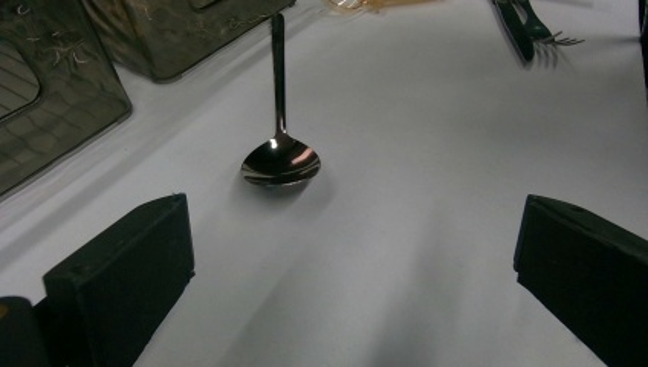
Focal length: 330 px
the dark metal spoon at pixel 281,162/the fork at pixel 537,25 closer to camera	The dark metal spoon.
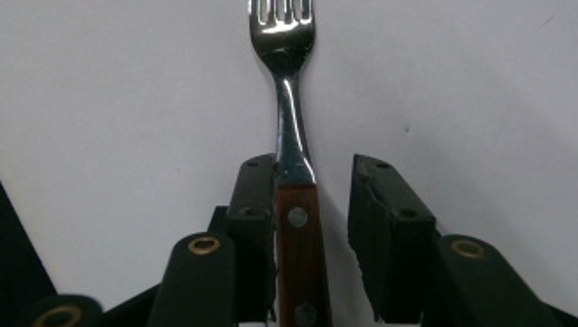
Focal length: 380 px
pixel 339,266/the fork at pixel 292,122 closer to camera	Pixel 339,266.
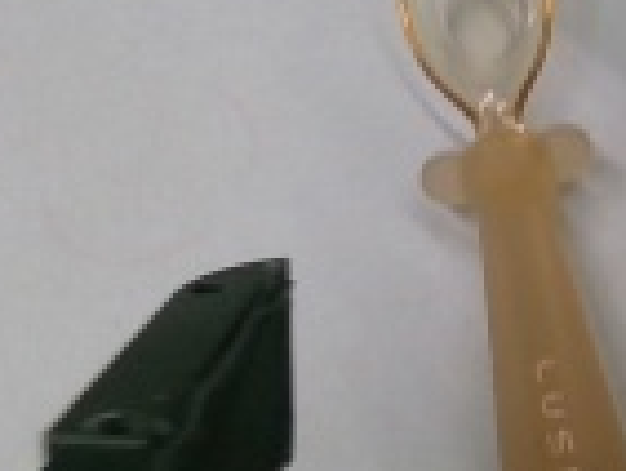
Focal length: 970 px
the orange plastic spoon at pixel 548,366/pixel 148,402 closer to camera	Pixel 148,402.
